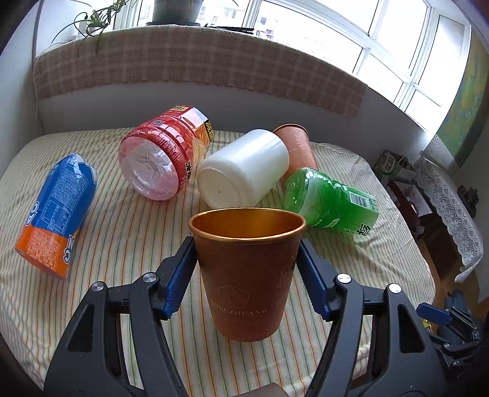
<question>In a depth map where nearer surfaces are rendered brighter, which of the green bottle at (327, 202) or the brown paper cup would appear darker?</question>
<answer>The green bottle</answer>
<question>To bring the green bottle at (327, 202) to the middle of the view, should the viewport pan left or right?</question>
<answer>Right</answer>
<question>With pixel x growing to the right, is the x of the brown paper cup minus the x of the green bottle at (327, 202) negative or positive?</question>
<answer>Negative</answer>
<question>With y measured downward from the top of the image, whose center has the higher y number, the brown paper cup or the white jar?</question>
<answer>The brown paper cup</answer>
